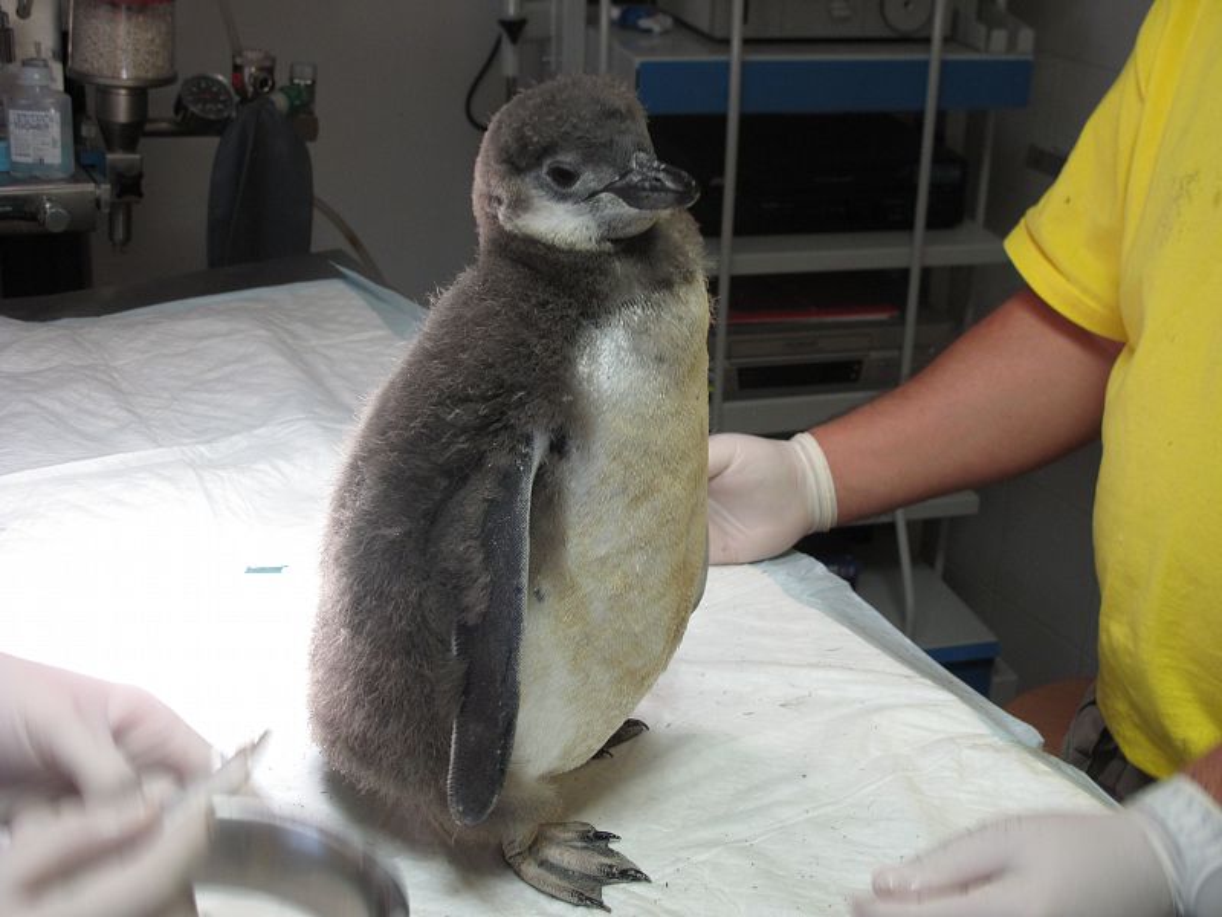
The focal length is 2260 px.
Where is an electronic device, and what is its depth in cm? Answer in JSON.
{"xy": [814, 173], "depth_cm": 258.3}
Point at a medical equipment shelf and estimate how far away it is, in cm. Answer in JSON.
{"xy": [813, 75], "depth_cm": 243.6}
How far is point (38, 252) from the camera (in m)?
2.452
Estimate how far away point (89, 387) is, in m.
2.008
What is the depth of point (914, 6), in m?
2.519
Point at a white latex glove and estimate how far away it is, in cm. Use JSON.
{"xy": [766, 495], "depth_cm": 184.8}
